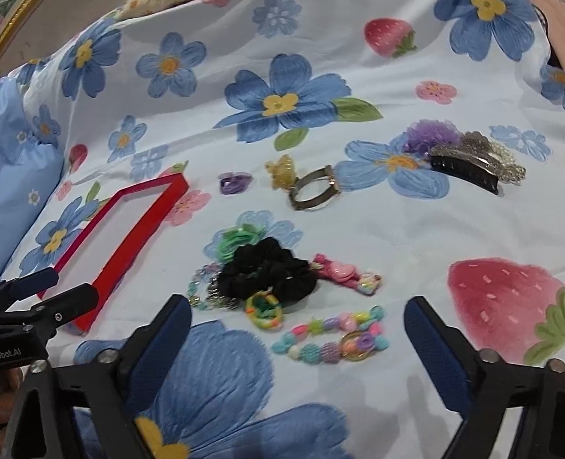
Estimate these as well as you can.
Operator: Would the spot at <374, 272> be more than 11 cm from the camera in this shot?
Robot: Yes
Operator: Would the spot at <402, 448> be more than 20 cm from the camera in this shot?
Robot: No
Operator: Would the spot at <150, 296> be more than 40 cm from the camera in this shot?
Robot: No
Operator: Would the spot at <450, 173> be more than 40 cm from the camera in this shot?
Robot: No
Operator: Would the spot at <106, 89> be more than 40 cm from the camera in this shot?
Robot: Yes
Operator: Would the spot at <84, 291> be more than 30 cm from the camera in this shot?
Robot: No
